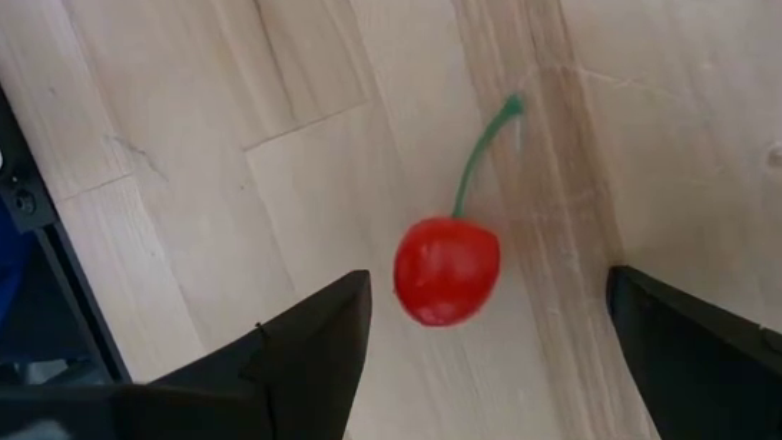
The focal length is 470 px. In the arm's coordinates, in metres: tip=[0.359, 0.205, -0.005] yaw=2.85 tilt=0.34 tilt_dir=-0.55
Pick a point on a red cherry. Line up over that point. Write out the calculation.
Red cherry: at (444, 270)
Spot straight below the gripper: (490, 287)
Error right in the image ~ -0.007 m
Error up in the image ~ 0.009 m
Image right, in the arm's axes = (cos(yaw), sin(yaw)) = (cos(2.85), sin(2.85)) = (-0.958, 0.287)
Image up, in the arm's axes = (-sin(yaw), cos(yaw)) = (-0.287, -0.958)
Move = error right * image right + error up * image up = -0.007 * (-0.958, 0.287) + 0.009 * (-0.287, -0.958) = (0.004, -0.011) m
Goal = tip + move = (0.359, 0.205) + (0.004, -0.011) = (0.363, 0.194) m
Length of the move = sqrt(0.004**2 + (-0.011)**2) = 0.012 m
Lined up before the move (within 0.02 m)? 0.012 < 0.02, so yes
